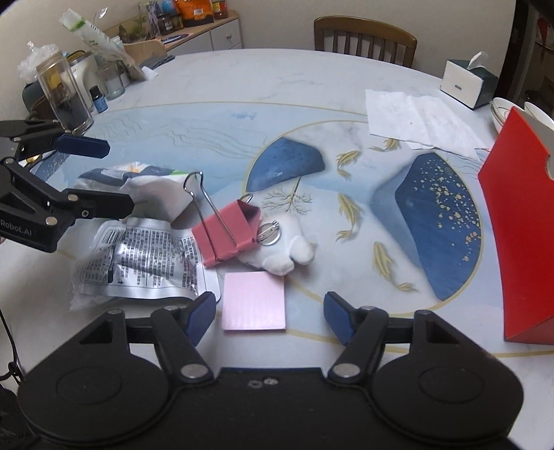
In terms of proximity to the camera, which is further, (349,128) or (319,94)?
(319,94)

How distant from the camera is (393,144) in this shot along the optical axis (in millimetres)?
273

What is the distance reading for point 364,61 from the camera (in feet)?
1.471

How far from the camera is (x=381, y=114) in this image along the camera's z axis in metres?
0.310

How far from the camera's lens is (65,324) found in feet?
0.560

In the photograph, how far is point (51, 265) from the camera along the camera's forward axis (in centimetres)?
20.7

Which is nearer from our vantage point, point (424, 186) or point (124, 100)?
point (424, 186)

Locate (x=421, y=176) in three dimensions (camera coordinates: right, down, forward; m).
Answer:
(0.162, -0.065, 0.241)

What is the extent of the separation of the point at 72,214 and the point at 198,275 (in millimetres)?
105

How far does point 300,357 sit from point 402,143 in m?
0.267

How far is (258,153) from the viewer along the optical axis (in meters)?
0.272

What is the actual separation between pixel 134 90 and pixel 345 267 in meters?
0.571

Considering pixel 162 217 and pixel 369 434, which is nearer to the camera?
pixel 369 434

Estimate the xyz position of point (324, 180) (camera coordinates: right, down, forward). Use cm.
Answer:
(5.1, -5.4, 24.2)

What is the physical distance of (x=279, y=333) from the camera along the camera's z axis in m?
0.166

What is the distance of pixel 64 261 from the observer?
0.209 meters

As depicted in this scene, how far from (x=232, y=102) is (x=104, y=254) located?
293 millimetres

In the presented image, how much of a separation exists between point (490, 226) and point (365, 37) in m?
1.090

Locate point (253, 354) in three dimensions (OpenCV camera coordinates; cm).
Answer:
(-1.2, 7.8, 15.9)

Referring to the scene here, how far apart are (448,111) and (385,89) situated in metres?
0.117

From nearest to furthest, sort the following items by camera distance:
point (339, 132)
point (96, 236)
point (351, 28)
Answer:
1. point (96, 236)
2. point (339, 132)
3. point (351, 28)

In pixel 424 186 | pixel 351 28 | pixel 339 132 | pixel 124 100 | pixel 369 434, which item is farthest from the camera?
pixel 351 28

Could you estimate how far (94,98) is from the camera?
0.383 m
